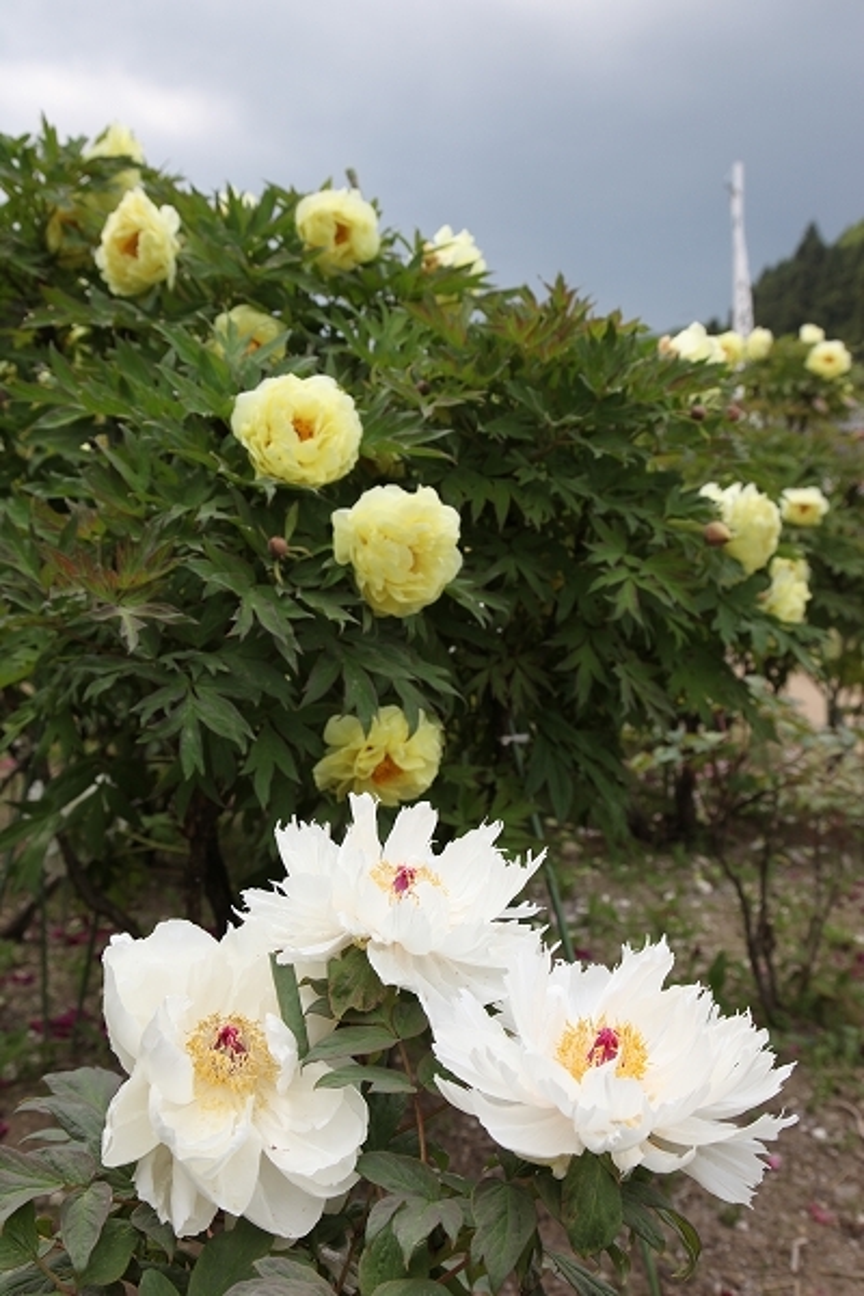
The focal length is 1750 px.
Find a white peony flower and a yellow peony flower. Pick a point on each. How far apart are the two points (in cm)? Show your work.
White peony flower: pixel (612, 1072), depth ≈ 92.8 cm
Yellow peony flower: pixel (398, 547), depth ≈ 155.0 cm
Offset in the image plane ≈ 33.7 cm
Depth offset = 155.0 − 92.8 = 62.2 cm
Straight-line distance = √(offset in the image plane² + depth offset²) = √(33.7² + 62.2²) = 70.7 cm
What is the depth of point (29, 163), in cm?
204.1
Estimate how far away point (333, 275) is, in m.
1.971
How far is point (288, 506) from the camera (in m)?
1.644
